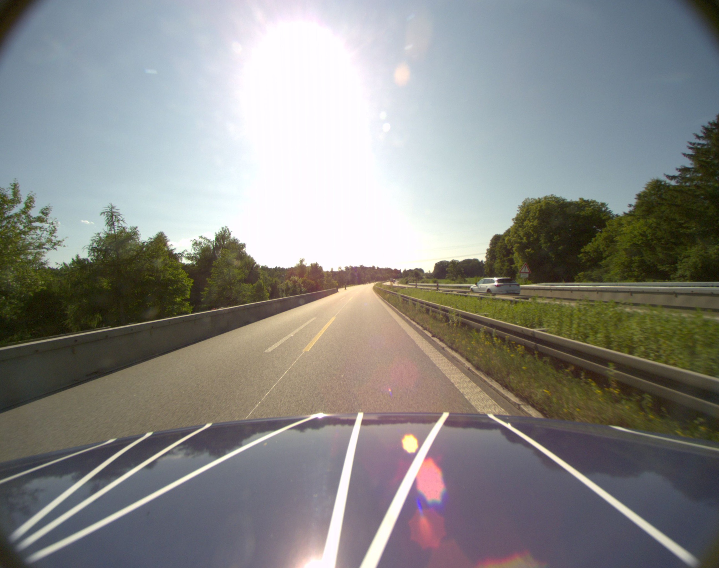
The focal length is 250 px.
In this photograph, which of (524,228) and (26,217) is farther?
(524,228)

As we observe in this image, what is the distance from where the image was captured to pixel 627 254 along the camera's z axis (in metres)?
29.5

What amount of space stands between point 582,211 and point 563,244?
31.7 feet

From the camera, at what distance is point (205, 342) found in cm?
746

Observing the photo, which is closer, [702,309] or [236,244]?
[702,309]

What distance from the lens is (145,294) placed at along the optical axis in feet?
45.2

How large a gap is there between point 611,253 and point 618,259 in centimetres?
921

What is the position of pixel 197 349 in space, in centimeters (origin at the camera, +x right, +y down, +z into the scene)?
(-444, 168, 685)

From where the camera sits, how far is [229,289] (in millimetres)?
26999

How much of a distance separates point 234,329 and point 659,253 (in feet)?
123

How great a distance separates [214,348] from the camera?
22.6 feet

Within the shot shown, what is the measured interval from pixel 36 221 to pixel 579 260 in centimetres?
6338

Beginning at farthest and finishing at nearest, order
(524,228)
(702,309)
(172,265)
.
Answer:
(524,228)
(172,265)
(702,309)

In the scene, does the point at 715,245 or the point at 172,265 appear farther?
the point at 715,245

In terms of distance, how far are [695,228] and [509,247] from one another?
126ft

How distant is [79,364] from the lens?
425 cm

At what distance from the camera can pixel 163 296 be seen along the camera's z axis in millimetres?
14251

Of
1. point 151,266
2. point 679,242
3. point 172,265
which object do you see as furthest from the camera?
point 679,242

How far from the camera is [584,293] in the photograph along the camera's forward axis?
12.9 m

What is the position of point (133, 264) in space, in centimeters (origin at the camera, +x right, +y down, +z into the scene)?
(-1161, -112, 1288)

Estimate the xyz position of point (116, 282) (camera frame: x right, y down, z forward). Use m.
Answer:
(-12.10, -0.21, 12.52)

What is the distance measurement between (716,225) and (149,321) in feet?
145

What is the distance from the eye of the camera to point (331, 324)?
1053cm
